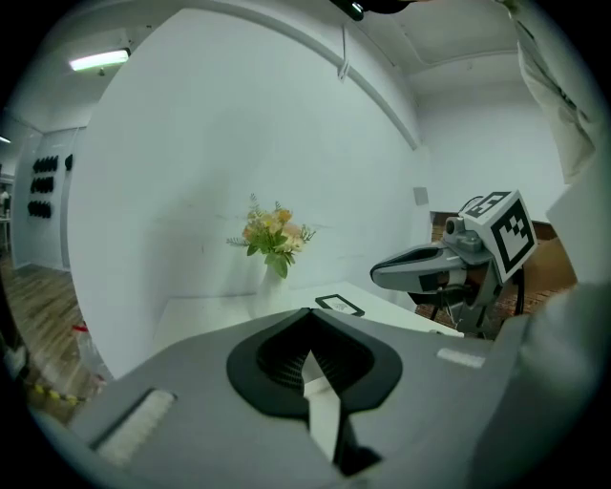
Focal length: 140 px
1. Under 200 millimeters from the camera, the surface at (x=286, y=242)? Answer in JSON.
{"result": false}
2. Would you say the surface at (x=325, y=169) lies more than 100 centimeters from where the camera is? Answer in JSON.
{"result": false}
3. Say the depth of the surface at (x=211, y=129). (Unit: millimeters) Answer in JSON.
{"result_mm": 342}
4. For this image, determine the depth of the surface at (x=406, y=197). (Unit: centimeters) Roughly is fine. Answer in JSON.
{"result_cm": 123}
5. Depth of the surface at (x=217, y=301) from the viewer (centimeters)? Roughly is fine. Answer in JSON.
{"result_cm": 40}
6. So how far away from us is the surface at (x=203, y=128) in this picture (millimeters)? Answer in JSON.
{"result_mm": 328}
